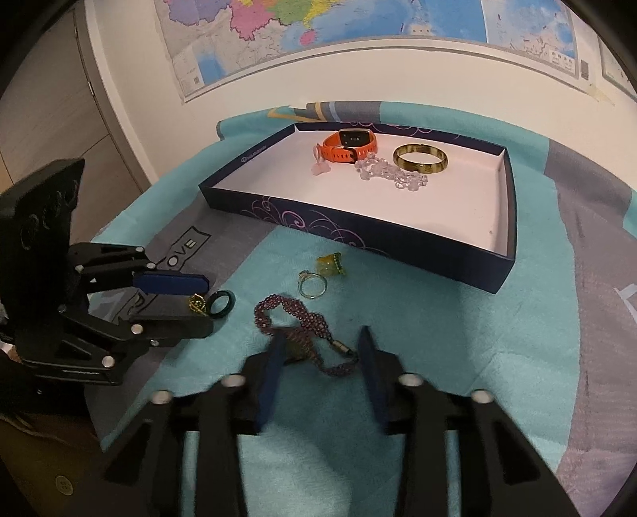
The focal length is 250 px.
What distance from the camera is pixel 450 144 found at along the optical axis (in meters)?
0.221

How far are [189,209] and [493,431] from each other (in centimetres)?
34.3

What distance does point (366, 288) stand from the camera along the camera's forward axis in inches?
5.84

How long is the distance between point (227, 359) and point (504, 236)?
202mm

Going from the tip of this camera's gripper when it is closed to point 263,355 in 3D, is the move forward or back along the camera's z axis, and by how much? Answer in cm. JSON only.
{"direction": "back", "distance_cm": 3.4}

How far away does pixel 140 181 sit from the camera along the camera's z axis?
3.418ft

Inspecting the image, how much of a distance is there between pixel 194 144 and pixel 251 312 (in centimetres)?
80.5

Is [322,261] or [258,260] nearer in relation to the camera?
[322,261]

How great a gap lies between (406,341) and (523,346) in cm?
7.3

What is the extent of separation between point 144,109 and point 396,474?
1288 mm

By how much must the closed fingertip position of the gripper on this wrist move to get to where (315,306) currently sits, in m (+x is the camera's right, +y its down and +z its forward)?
(-0.003, -0.017, 0.019)

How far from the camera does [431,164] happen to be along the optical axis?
0.207m

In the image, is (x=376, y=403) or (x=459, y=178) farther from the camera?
(x=459, y=178)

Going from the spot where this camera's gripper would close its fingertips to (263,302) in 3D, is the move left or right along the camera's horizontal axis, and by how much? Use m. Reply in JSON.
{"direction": "left", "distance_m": 0.038}

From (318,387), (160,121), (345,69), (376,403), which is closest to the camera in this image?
(376,403)

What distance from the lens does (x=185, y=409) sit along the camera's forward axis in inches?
2.55

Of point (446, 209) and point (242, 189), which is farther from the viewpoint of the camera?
point (242, 189)

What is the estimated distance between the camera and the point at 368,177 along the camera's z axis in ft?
0.729

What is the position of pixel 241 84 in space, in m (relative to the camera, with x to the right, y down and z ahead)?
(-0.174, -0.426, 0.400)

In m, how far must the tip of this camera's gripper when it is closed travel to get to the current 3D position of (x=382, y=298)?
0.044

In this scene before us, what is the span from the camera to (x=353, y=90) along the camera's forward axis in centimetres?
31.0

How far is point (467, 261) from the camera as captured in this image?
0.394ft

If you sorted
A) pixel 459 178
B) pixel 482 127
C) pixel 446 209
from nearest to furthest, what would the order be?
pixel 446 209, pixel 459 178, pixel 482 127

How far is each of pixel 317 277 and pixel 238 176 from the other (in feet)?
0.628

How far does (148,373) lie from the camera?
13.7 centimetres

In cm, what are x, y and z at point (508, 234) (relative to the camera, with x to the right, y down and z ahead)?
(12.4, -2.7, 12.4)

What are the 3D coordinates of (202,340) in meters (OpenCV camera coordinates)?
(-0.079, 0.044, 0.148)
